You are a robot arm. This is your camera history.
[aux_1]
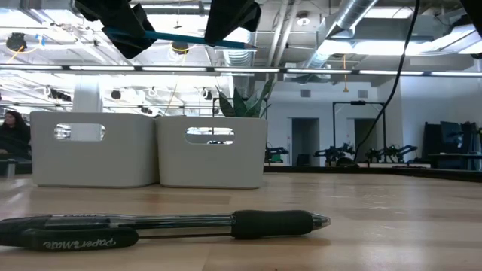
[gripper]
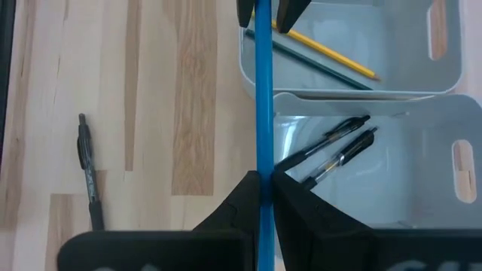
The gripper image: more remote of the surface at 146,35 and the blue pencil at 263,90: the surface at 146,35
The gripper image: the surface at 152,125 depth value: 10.9 inches
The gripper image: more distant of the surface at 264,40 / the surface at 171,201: the surface at 171,201
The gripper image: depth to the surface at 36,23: 11.0 inches
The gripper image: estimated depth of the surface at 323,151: 11.0 inches
